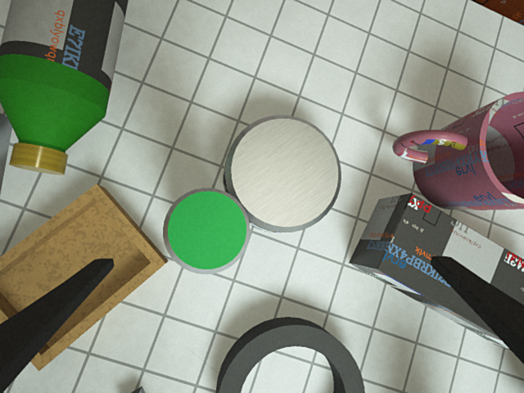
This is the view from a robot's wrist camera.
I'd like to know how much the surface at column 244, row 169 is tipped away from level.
0 deg

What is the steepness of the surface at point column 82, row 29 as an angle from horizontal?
37 deg

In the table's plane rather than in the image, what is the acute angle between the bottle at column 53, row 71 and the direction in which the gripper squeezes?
82 deg

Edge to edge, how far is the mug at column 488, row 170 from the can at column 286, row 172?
4.3 cm

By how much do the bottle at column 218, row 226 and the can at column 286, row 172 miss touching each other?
0.4 cm

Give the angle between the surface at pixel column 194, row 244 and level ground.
0 deg

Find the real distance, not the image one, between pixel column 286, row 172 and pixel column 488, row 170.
12.8 cm

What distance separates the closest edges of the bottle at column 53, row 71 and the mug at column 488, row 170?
20.4 cm

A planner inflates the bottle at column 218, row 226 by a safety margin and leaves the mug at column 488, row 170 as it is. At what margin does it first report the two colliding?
12.8 cm

